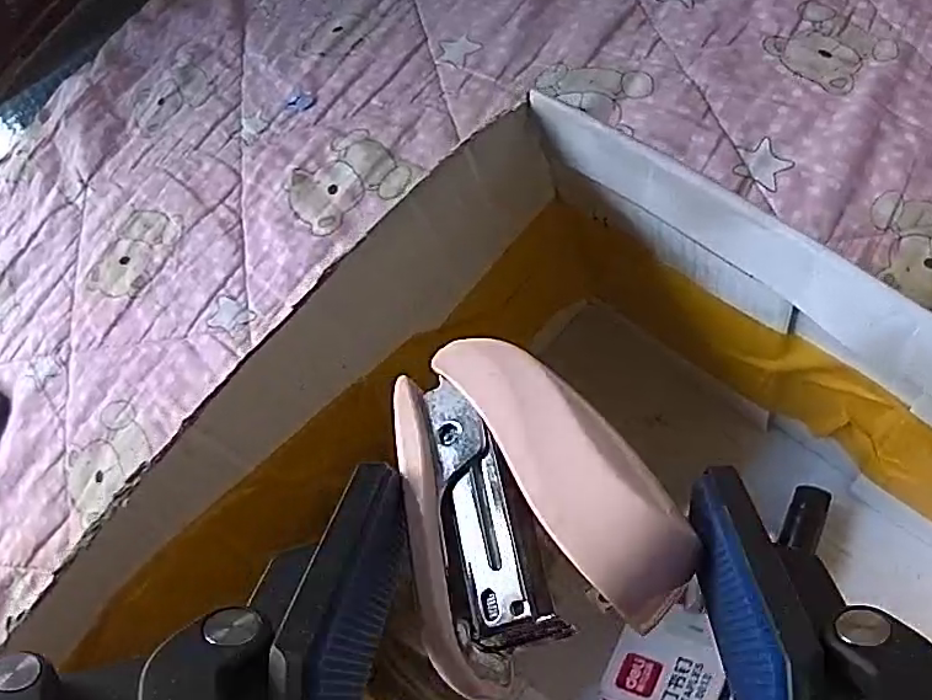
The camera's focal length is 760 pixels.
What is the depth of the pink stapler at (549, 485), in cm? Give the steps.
Real size ≈ 3.8 cm
Opposite edges: (411, 549), (630, 448)
Size in the image = √((630 − 411)² + (549 − 448)²) = 241 px
Distance = focal length × real size / size in the image = 760 × 3.8 / 241 = 12.0 cm
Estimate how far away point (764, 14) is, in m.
0.372
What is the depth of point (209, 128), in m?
0.408
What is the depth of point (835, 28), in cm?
35.9
